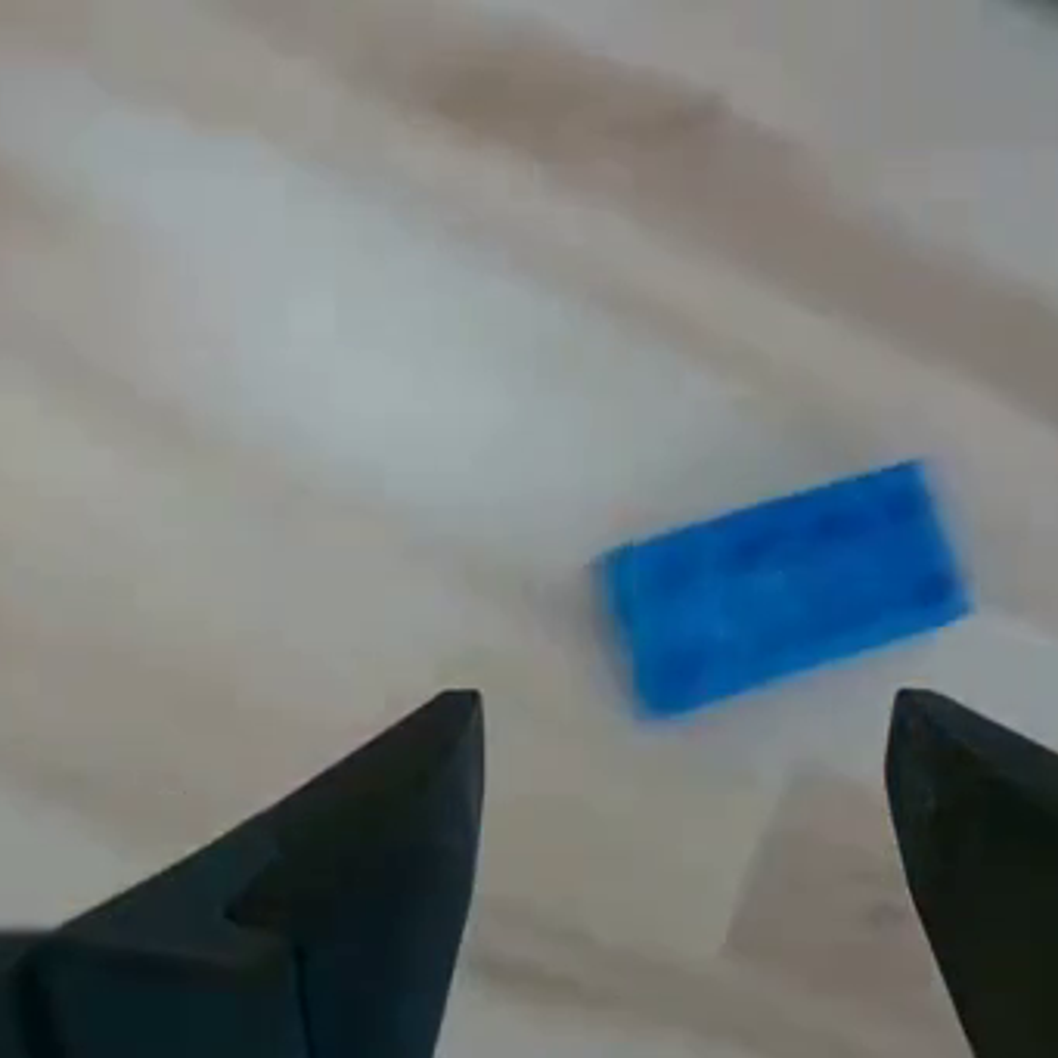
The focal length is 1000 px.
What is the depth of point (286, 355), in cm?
19.7
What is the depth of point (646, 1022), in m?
0.193
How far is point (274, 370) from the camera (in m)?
0.197
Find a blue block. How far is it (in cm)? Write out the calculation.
Pixel: (786, 584)
Edges: (614, 643), (947, 532)
Size in pixels = √((947 − 614)² + (643 − 532)²) = 351 px
True size ≈ 6.7 cm
Depth = focal length × true size ÷ size in pixels = 1000 × 6.7 ÷ 351 = 19.1 cm
